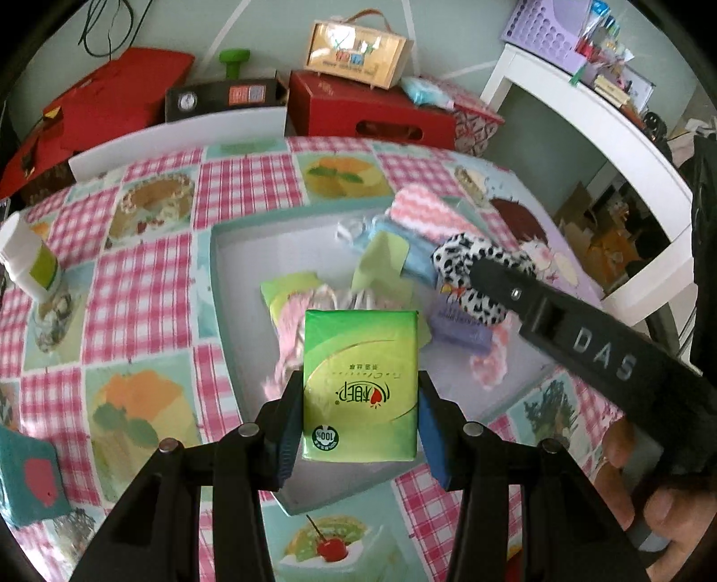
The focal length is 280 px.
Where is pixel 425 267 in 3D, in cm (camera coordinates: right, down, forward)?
(6.4, -3.8, 25.5)

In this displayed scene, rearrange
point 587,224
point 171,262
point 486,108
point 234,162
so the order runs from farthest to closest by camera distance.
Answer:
point 587,224, point 486,108, point 234,162, point 171,262

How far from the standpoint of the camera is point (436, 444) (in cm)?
7.5

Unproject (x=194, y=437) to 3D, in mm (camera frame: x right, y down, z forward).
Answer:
(-119, 95, 159)

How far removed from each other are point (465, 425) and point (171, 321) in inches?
8.90

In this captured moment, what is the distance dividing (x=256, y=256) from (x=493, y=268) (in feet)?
0.657

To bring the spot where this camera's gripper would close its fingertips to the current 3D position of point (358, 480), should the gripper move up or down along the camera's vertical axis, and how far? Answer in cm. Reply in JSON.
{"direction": "down", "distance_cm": 9.1}

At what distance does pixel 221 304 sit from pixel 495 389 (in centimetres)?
25.5

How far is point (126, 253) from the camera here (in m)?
0.211

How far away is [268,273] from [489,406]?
9.23 inches

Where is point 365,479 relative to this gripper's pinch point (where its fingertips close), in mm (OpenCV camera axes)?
(6, 91, 42)

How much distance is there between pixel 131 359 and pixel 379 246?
0.801 ft

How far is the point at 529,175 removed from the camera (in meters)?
1.047

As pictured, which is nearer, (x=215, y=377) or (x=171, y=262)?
(x=215, y=377)

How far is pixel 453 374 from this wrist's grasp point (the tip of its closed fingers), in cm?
13.1

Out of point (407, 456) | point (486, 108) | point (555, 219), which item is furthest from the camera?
point (555, 219)

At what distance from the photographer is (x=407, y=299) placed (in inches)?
9.10

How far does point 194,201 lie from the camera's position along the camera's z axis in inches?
10.19

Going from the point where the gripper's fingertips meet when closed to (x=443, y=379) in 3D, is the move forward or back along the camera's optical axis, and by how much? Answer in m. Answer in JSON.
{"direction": "forward", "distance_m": 0.093}

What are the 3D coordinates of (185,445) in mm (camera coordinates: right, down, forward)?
(-126, 101, 154)

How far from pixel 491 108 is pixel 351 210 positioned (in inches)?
27.47

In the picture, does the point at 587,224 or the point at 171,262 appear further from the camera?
the point at 587,224

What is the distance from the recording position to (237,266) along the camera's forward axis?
9.08 inches

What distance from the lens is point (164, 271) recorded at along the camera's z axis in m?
0.214

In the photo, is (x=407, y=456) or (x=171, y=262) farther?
(x=171, y=262)

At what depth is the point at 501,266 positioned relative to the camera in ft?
0.398

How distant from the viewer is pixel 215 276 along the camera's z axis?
0.204m
